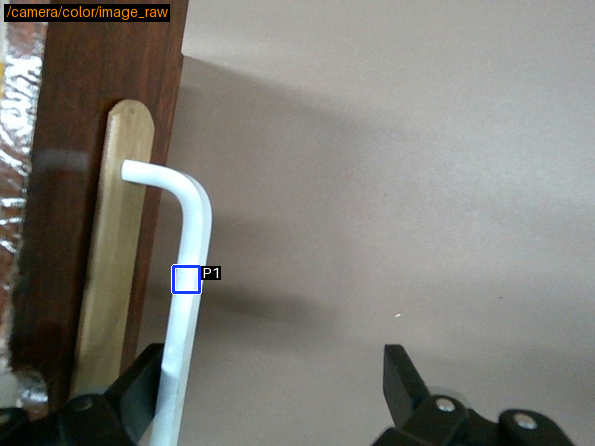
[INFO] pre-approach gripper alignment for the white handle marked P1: Left by 30 millimeters, then up by 47 millimeters.
